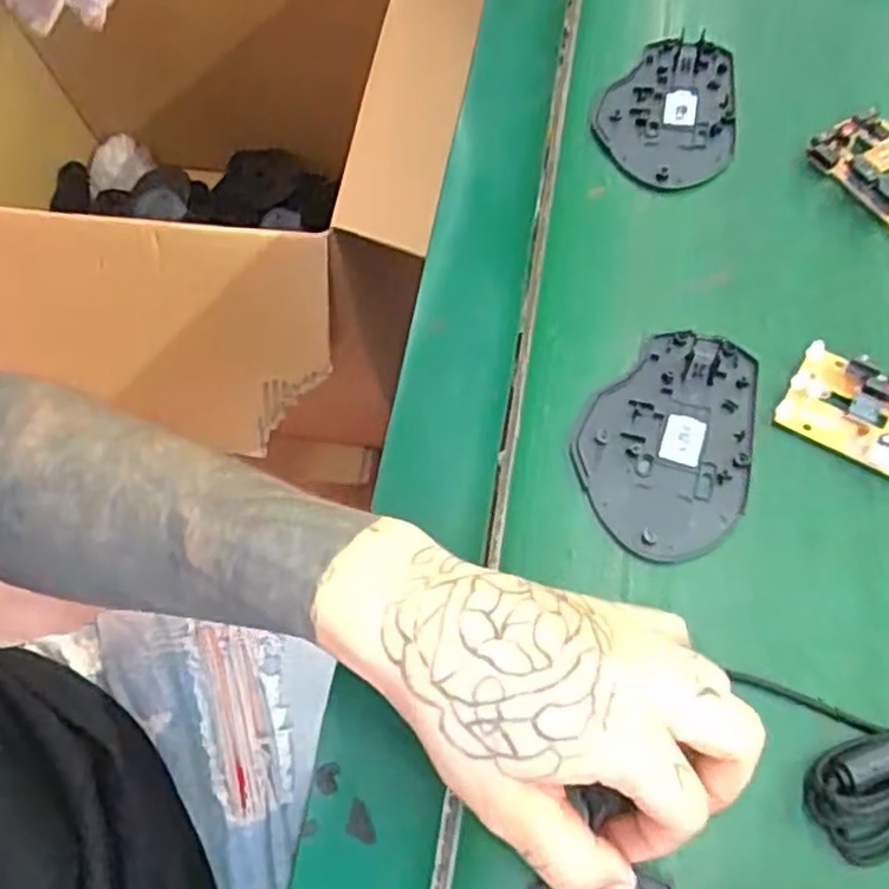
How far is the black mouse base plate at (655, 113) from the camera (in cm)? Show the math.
Endpoints: (664, 38), (664, 191)
Physical size ≈ 8.4 cm
Apparent size = 191 − 38 = 153 px
Focal length ≈ 800 px
Depth = focal length × physical size ÷ apparent size = 800 × 8.4 ÷ 153 = 43.9 cm
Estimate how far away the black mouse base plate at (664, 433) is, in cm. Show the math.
Endpoints: (664, 333), (664, 564)
Physical size ≈ 10.2 cm
Apparent size = 564 − 333 = 231 px
Depth = focal length × physical size ÷ apparent size = 800 × 10.2 ÷ 231 = 35.3 cm
